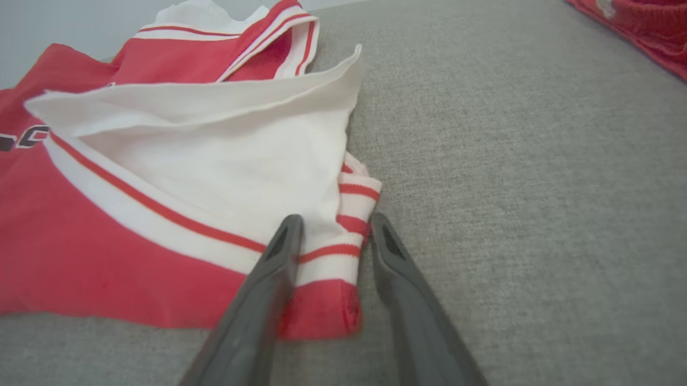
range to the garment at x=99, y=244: 110 mm
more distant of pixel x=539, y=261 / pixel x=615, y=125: Pixel x=615, y=125
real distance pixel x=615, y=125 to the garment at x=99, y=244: 223 mm
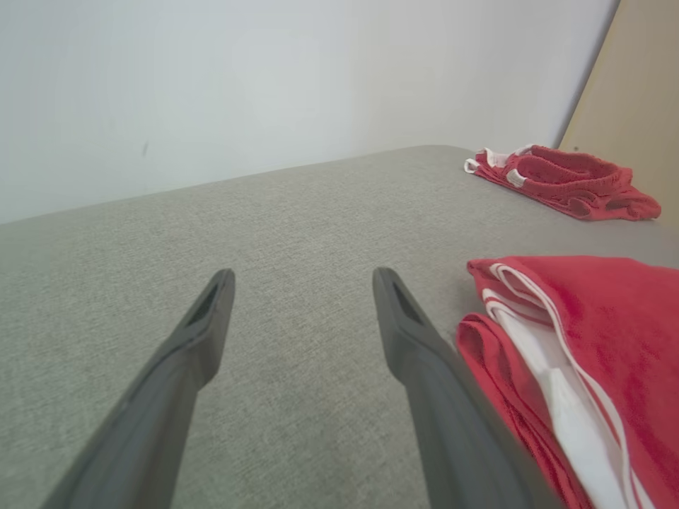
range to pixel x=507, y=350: 187 mm
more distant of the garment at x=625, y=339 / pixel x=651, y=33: Pixel x=651, y=33
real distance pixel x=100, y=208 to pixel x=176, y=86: 250 mm
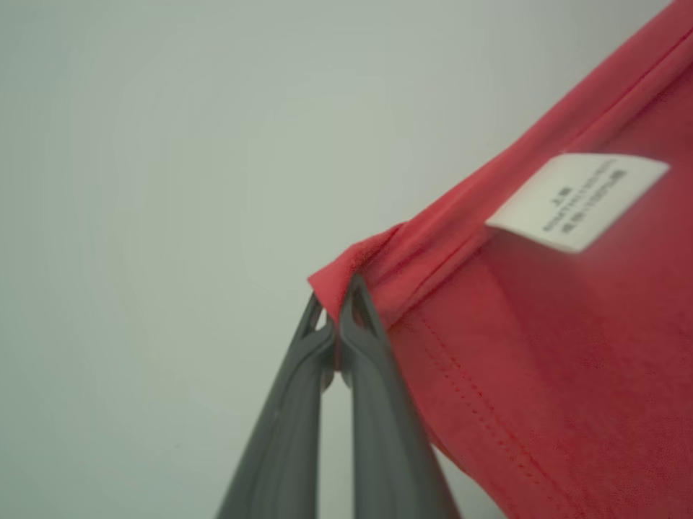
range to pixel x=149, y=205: 385 mm
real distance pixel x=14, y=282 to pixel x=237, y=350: 259 mm
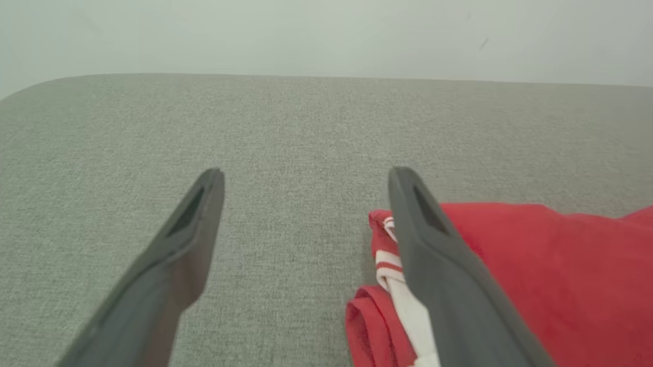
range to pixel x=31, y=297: 199 mm
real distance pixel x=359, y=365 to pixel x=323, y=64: 525 mm
